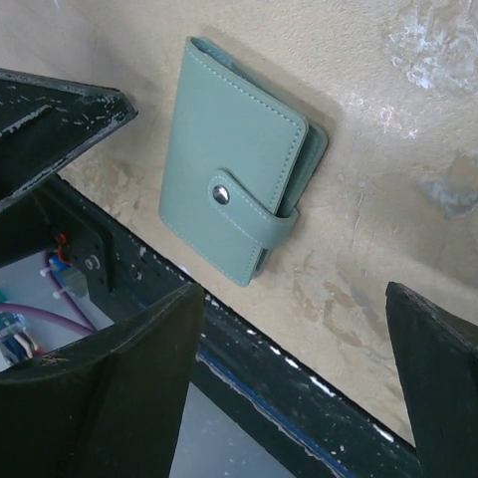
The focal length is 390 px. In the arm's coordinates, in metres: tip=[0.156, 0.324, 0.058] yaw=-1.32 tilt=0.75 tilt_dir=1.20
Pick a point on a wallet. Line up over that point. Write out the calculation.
Wallet: pixel (245, 153)
Where the gripper would land: (352, 249)
Gap right in the picture ≈ -0.044 m
Gap up in the picture ≈ 0.042 m
Picture right, in the arm's axes = (cos(yaw), sin(yaw)) = (cos(-1.32), sin(-1.32)) = (0.248, -0.969)
Picture up, in the arm's axes = (-sin(yaw), cos(yaw)) = (0.969, 0.248)
Move = gap right × picture right + gap up × picture up = -0.044 × (0.248, -0.969) + 0.042 × (0.969, 0.248) = (0.030, 0.053) m
Target = tip + move = (0.156, 0.324) + (0.030, 0.053) = (0.186, 0.377) m
Distance to move = √(0.030² + 0.053²) = 0.061 m
Lined up to begin with (within 0.02 m)? 0.061 ≥ 0.02, so no
